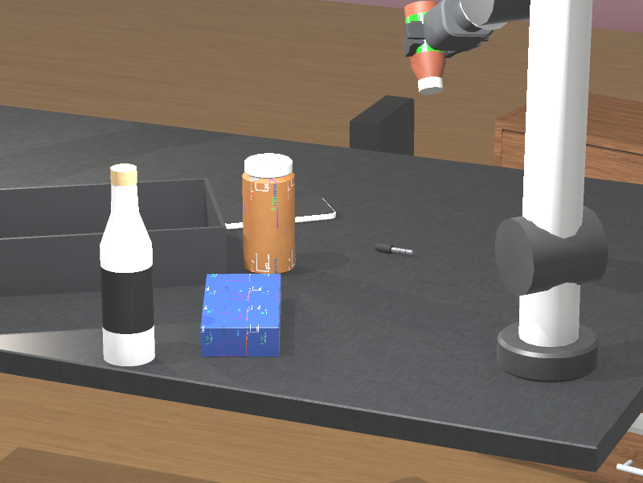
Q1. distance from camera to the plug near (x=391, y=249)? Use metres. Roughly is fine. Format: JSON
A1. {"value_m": 3.3}

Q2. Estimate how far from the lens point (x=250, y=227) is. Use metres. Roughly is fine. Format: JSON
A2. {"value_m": 3.2}

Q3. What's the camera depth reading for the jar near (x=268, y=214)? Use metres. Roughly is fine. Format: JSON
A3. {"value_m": 3.2}

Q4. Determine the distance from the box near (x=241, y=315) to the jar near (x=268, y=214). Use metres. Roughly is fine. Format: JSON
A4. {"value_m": 0.2}

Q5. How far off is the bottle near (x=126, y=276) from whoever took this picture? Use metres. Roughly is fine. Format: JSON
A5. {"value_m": 2.9}

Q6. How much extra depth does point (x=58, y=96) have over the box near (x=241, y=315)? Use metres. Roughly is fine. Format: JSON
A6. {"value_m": 4.0}

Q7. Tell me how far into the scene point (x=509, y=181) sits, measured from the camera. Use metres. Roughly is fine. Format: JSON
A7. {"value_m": 3.6}

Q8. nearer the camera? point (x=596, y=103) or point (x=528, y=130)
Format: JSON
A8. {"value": "point (x=528, y=130)"}

